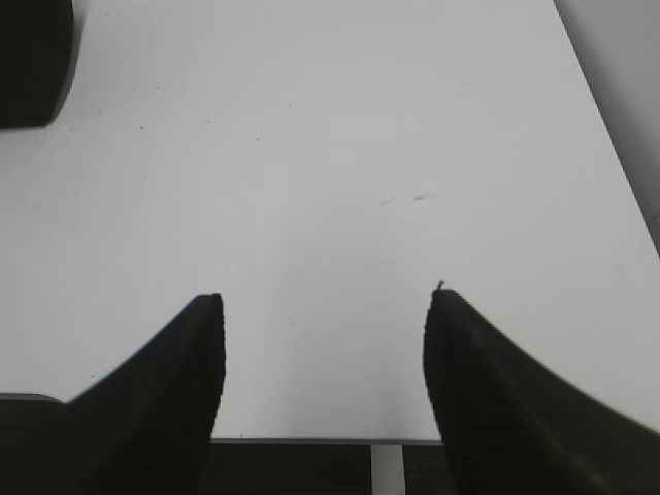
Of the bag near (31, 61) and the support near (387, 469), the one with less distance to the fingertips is the support.
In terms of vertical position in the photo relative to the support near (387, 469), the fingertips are further up.
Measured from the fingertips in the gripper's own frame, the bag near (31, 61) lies 0.221 m left, 0.028 m up and 0.315 m forward.
